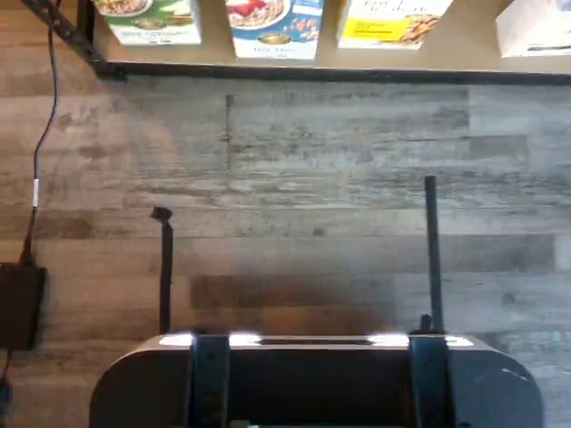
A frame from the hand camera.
The real-world distance between the spot at <498, 224> and the spot at <461, 150> is approximately 14.3 centimeters.
From the viewpoint of this photo, the spot at <376, 391> is 59.5 centimeters away.
Comparing the spot at <288, 349> and the spot at <498, 224>, the smaller distance from the camera belongs to the spot at <288, 349>.
Between the spot at <376, 391> and the spot at <378, 270>, the distance is 35.4 centimeters.
Relative to the camera, the spot at <455, 70> sits at a depth of 87.0 centimeters.
The Euclidean distance from the spot at <95, 24> to the spot at <288, 349> measures 60.8 centimeters.
Measured from the camera, the spot at <95, 24> is 85.8 centimeters away.
